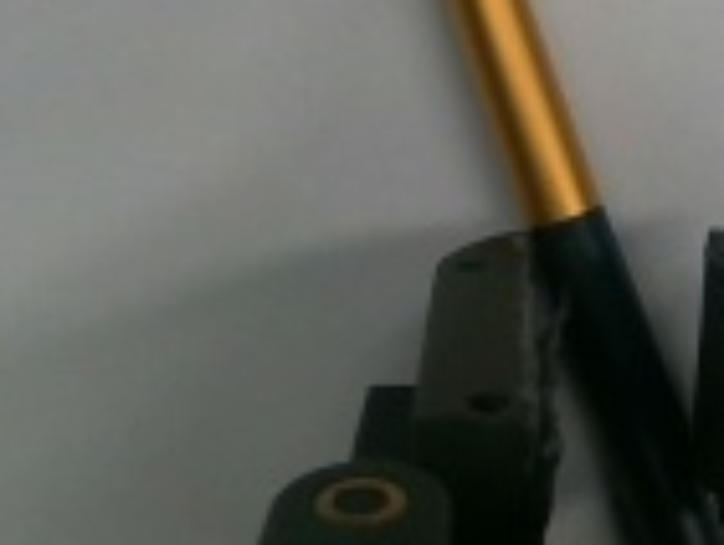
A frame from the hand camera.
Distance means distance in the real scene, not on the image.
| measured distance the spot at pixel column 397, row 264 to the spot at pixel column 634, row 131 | 2.8 centimetres |
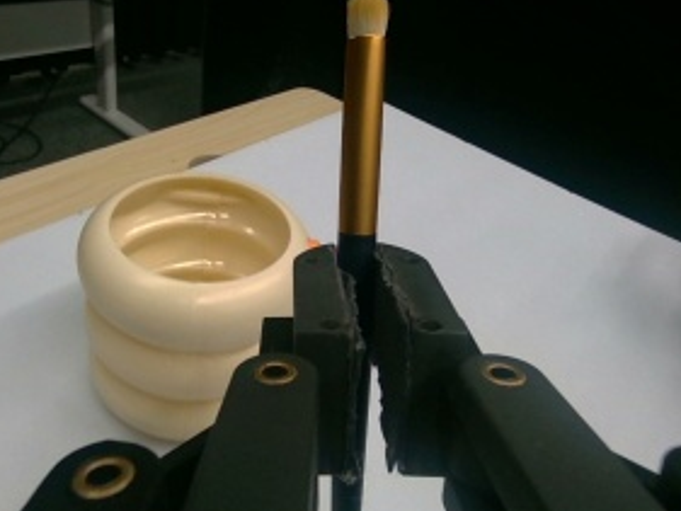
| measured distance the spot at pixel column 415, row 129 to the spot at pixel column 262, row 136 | 17.0 centimetres |
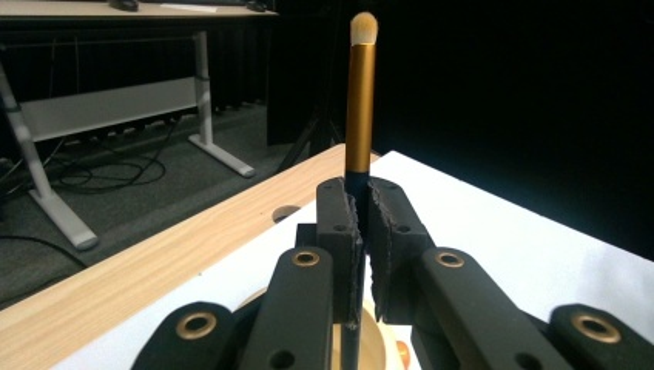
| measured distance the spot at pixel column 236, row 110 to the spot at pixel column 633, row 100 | 220.4 centimetres |
